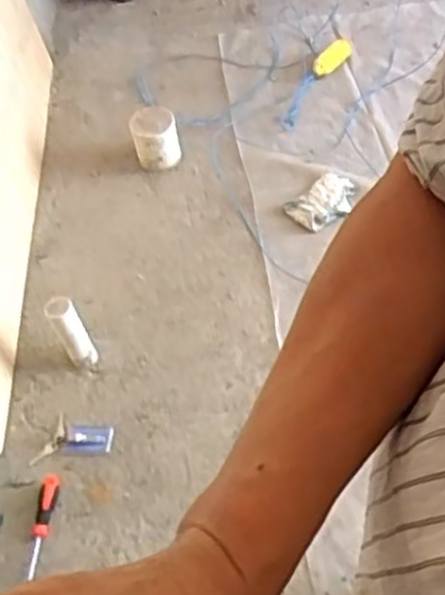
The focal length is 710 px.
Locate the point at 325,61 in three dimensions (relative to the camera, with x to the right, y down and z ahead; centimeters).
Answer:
(29.7, -68.4, 197.4)

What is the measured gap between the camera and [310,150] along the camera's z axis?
72.12 inches

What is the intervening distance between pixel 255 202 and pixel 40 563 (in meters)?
0.875

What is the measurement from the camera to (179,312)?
161.9 centimetres

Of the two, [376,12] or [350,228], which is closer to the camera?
[350,228]

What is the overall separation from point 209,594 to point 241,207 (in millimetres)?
1479

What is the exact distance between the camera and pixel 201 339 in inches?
61.99

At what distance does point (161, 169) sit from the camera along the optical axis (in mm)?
1850

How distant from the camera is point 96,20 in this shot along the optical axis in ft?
7.258

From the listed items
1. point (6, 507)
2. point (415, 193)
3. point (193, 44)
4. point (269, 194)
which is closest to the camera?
point (415, 193)

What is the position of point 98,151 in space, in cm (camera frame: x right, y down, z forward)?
(-32.2, -39.0, 190.5)

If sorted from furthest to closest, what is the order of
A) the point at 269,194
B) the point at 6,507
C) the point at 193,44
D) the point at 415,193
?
the point at 193,44 > the point at 269,194 > the point at 6,507 > the point at 415,193

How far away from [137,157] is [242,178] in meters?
0.286

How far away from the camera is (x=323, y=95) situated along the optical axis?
6.176 feet

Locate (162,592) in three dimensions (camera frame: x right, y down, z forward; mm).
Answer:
(-21, 110, 293)

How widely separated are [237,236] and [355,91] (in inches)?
23.76

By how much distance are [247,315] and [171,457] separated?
33.4cm

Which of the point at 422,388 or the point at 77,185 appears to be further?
the point at 77,185

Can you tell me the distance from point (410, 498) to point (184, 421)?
3.914 feet

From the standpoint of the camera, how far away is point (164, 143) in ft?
5.743

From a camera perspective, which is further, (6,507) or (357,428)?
(6,507)

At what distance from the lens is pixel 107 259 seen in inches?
68.66

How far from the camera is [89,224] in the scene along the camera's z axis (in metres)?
1.802
